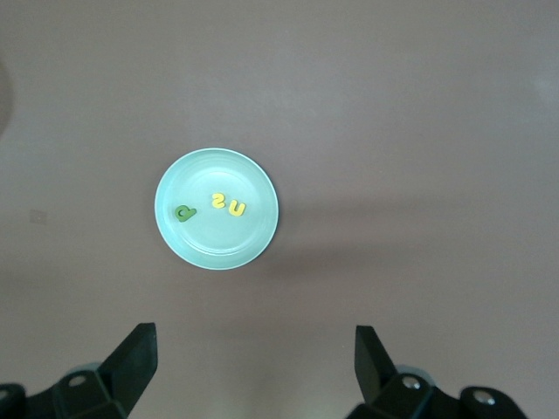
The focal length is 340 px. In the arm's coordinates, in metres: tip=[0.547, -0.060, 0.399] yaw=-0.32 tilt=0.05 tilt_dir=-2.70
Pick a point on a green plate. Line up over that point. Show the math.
Green plate: at (219, 245)
Going straight down, the gripper lands at: (282, 210)
Gap right in the image ≈ -0.106 m
Gap up in the image ≈ -0.059 m
Image right, in the arm's axes = (cos(yaw), sin(yaw)) = (cos(-0.32), sin(-0.32)) = (0.949, -0.315)
Image up, in the arm's axes = (-sin(yaw), cos(yaw)) = (0.315, 0.949)
Move = gap right × image right + gap up × image up = -0.106 × (0.949, -0.315) + (-0.059) × (0.315, 0.949) = (-0.119, -0.023) m
Target = tip + move = (0.547, -0.060) + (-0.119, -0.023) = (0.428, -0.083) m
Length of the move = √((-0.119)² + (-0.023)²) = 0.121 m
Already lined up (within 0.02 m)? 0.121 ≥ 0.02, so no
